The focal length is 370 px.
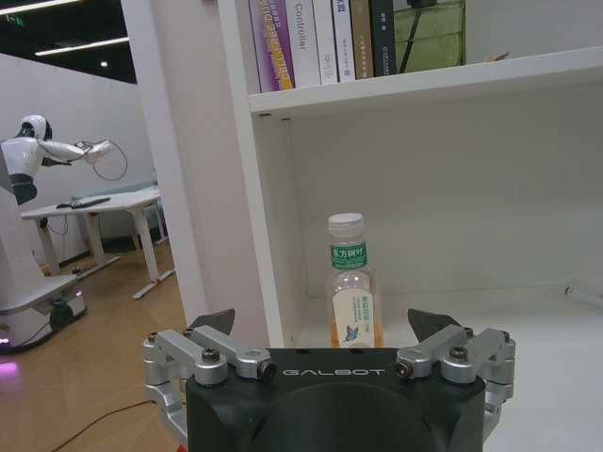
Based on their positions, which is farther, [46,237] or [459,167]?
[46,237]

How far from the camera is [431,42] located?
45.8cm

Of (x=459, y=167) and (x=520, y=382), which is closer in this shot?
(x=520, y=382)

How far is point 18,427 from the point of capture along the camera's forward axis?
1546 mm

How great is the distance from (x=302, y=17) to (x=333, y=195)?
0.977 ft

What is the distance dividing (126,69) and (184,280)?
227.76 inches

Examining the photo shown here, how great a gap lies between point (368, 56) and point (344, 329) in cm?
30.9

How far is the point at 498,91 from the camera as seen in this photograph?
0.496 meters

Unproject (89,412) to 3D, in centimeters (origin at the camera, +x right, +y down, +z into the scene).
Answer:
(-90.7, 78.2, 157.5)

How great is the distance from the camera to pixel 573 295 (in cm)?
57.3

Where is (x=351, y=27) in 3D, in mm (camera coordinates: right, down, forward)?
(57, -227, 409)

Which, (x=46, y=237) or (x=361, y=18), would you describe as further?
(x=46, y=237)

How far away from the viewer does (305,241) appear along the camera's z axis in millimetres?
674

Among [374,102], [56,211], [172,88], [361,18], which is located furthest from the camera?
[56,211]

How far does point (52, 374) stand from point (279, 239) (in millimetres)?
2027

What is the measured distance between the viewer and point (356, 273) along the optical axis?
0.411 metres

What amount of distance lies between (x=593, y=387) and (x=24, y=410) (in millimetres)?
2095

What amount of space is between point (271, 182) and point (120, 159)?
4.632 metres

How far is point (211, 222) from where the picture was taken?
0.696 metres

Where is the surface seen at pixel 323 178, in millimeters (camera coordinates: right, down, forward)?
(39, -92, 642)

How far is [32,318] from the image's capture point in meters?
2.167

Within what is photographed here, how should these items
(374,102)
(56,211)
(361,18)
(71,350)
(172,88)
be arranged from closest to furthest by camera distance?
1. (361,18)
2. (374,102)
3. (172,88)
4. (71,350)
5. (56,211)

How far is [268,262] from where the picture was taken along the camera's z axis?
1.425ft
